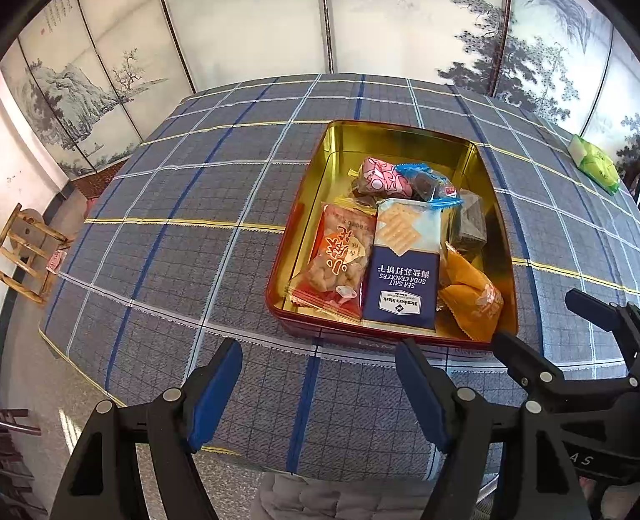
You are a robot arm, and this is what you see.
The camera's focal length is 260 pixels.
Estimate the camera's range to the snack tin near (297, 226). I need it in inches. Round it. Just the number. 8
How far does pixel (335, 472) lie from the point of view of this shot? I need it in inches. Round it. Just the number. 5
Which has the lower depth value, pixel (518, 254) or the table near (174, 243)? pixel (518, 254)
